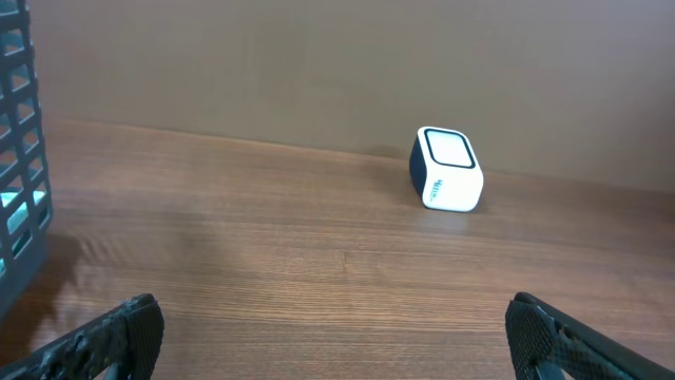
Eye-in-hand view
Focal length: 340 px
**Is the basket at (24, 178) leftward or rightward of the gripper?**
That's left.

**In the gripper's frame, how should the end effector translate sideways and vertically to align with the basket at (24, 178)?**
It's 22.9 cm to the left and 2.9 cm down.

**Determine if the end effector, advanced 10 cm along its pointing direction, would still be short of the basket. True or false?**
True.

